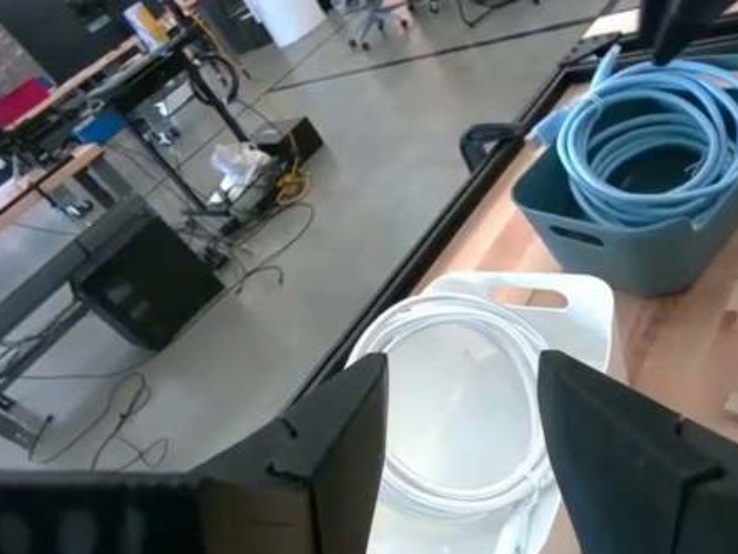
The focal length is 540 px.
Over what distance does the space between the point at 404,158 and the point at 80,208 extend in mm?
2259

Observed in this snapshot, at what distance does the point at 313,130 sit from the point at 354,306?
5.763 feet

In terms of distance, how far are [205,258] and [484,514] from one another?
9.609 feet

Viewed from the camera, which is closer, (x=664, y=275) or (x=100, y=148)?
(x=664, y=275)

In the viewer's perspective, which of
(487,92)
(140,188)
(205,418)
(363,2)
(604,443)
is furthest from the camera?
(363,2)

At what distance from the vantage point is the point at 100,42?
3.141 meters

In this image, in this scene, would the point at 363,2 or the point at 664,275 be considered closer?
the point at 664,275

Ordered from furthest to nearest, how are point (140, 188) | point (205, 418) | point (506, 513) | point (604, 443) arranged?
point (140, 188) → point (205, 418) → point (506, 513) → point (604, 443)

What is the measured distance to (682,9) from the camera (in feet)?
1.095

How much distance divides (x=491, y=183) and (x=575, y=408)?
0.537 m

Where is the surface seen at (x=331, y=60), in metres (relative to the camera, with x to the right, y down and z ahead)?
(-0.330, -1.961, 4.913)

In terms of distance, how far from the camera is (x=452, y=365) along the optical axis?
41.0 centimetres

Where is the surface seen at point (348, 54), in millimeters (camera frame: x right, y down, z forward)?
(-176, -1983, 4808)

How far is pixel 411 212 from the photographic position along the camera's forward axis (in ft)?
8.062

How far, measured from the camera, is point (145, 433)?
2243 millimetres

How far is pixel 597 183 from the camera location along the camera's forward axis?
39.1 cm

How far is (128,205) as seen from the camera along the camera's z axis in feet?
8.898

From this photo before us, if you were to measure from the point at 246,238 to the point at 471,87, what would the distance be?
5.157 ft

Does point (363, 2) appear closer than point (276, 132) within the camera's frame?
No

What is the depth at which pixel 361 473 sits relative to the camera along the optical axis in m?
0.086

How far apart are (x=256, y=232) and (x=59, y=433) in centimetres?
138.2

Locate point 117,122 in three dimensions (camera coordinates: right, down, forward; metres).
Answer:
(-1.508, -0.931, 3.345)

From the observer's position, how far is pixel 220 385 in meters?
2.217
